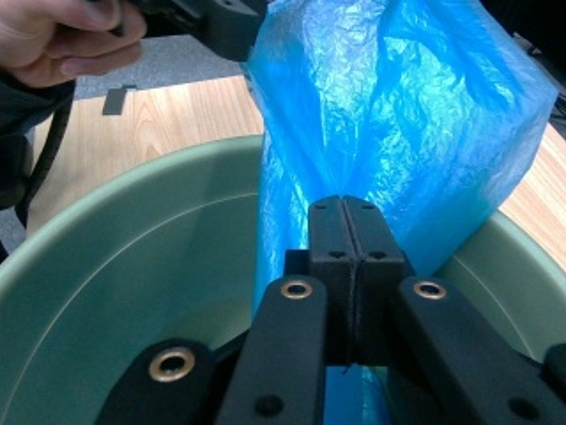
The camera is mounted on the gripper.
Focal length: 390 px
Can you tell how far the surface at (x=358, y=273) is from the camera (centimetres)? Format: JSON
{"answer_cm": 7.9}
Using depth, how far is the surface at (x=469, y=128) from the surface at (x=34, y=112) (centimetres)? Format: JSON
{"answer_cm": 27.9}
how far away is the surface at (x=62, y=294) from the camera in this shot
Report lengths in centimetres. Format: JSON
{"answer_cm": 15.5}
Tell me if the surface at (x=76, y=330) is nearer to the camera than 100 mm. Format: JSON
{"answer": false}
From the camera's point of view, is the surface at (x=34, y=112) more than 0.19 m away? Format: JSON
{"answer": true}
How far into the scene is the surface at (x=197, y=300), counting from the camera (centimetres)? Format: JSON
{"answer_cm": 21.3}
